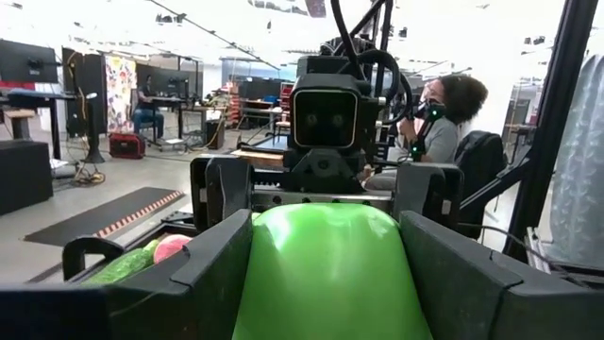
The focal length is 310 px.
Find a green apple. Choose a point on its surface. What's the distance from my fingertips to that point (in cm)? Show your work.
Where the fingertips would meet: at (332, 225), depth ≈ 11.0 cm
Green apple: at (330, 275), depth ≈ 8.6 cm
Ahead = object depth - fingertip depth = 8.6 - 11.0 = -2.4 cm
Right of the fingertips ≈ -0.3 cm
Down from the fingertips ≈ 1.0 cm
Total distance = √(ahead² + right² + down²) = √((-2.4)² + (-0.3)² + 1.0²) = 2.6 cm
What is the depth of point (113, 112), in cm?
487.4
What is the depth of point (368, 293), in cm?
8.5
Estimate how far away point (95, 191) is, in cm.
321.3
